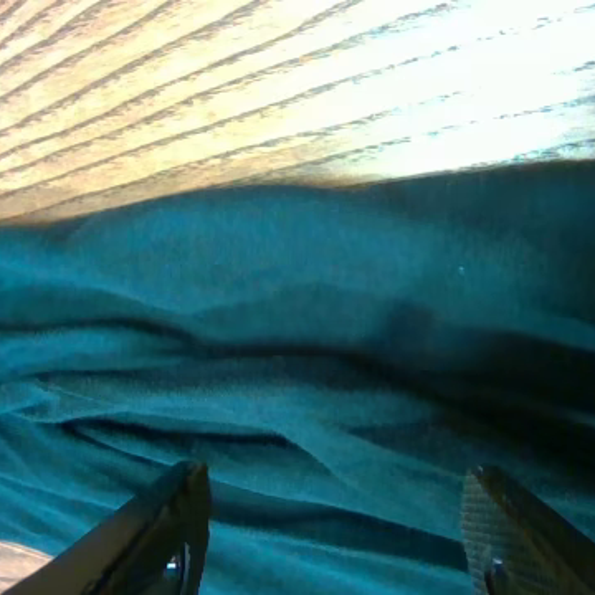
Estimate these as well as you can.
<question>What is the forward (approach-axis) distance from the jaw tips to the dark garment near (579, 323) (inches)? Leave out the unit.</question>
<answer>1.5</answer>
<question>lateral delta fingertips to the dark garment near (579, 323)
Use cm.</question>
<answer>5.7 right</answer>
